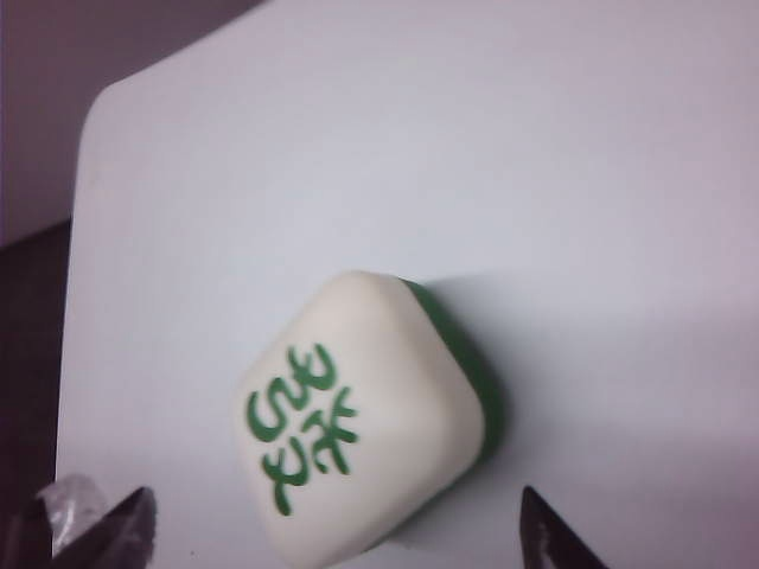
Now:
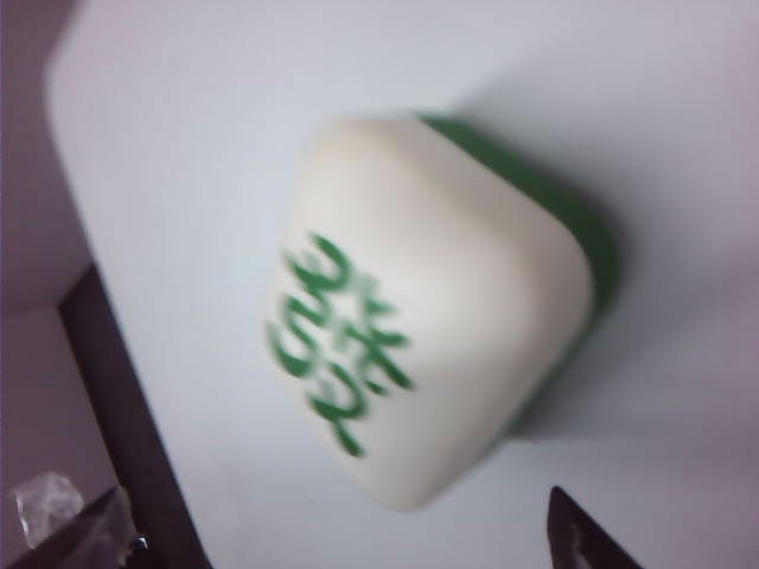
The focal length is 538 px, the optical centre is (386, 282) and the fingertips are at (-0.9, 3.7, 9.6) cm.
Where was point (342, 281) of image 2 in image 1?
[325, 383]
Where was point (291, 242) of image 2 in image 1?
[296, 341]
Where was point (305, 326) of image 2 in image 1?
[283, 405]
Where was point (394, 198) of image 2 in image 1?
[380, 341]
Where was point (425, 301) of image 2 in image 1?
[377, 416]
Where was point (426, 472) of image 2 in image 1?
[331, 542]
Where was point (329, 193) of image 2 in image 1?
[337, 320]
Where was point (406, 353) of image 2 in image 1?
[352, 448]
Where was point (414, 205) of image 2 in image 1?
[391, 350]
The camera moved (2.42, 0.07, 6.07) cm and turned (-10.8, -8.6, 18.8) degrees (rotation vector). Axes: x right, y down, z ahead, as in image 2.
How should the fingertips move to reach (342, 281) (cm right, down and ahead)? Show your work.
In image 1: (325, 383)
Lens distortion: small
With the camera's turn undone = (325, 383) rotated by (10.8, 8.6, -18.8) degrees = (424, 283)
Disparity in x = 424 − 342 = 82 px
Pixels from centre = 424 − 386 = 38 px
Depth = (focal length × move right − pixels from centre × move ahead) ÷ disparity = (538 × 2.42 − 38 × 6.07) ÷ 82 = (1301.96 − 230.66) ÷ 82 = 1071.3 ÷ 82 = 13.1 cm
Right of the camera = (x − centre x) × depth ÷ focal length = (342 − 386) × 13.1 ÷ 538 = -1.1 cm
Down from the camera = (y − centre y) × depth ÷ focal length = (281 − 282) × 13.1 ÷ 538 = 0.0 cm
From the fingertips = (right, down, depth) − fingertips = (-1.1, 0.0, 13.1) − (-0.9, 3.7, 9.6) = (-0.2, -3.7, 3.5) cm
Between the fingers? no
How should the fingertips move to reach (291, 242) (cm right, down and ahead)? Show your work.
In image 1: (296, 341)
Lens distortion: small
With the camera's turn undone = (296, 341) rotated by (10.8, 8.6, -18.8) degrees = (384, 253)
Disparity in x = 384 − 291 = 93 px
Pixels from centre = 384 − 386 = -2 px
Depth = (focal length × move right − pixels from centre × move ahead) ÷ disparity = (538 × 2.42 − (-2) × 6.07) ÷ 93 = (1301.96 − (-12.14)) ÷ 93 = 1314.1 ÷ 93 = 14.1 cm
Right of the camera = (x − centre x) × depth ÷ focal length = (291 − 386) × 14.1 ÷ 538 = -2.5 cm
Down from the camera = (y − centre y) × depth ÷ focal length = (242 − 282) × 14.1 ÷ 538 = -1.0 cm
From the fingertips = (right, down, depth) − fingertips = (-2.5, -1.0, 14.1) − (-0.9, 3.7, 9.6) = (-1.6, -4.7, 4.5) cm
Between the fingers? no
